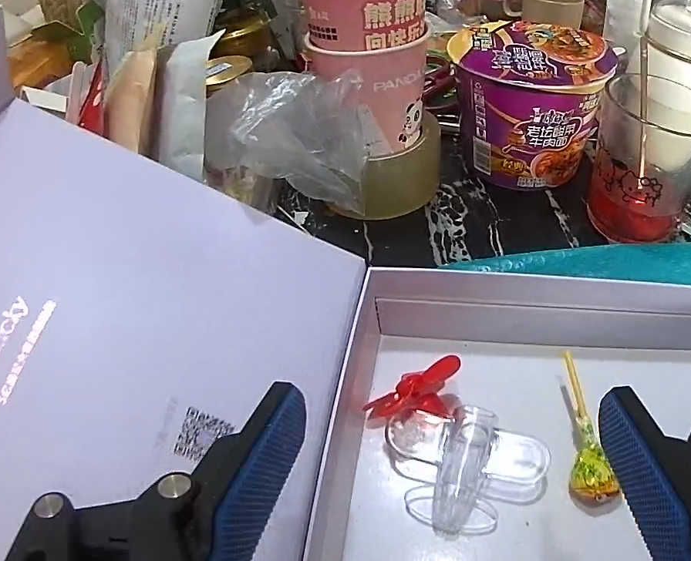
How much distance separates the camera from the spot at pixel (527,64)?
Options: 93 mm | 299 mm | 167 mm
299 mm

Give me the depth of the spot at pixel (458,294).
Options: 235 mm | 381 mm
235 mm

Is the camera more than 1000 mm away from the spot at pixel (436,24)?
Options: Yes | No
No

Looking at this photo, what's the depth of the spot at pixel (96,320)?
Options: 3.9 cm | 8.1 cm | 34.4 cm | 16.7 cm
16.7 cm

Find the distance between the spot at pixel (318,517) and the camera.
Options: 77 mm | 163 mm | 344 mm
163 mm

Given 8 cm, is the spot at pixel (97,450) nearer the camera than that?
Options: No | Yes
No

